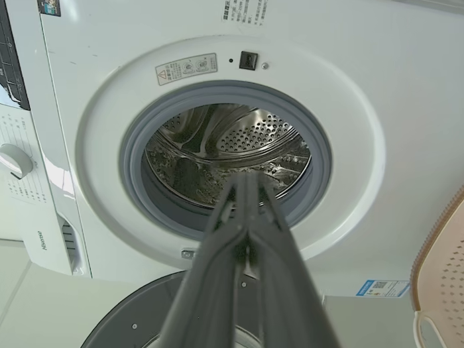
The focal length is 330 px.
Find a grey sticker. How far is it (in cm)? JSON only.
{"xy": [199, 65], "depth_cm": 42.4}
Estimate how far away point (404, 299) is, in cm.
82.4
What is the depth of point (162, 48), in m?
0.39
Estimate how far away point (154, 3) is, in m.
0.36
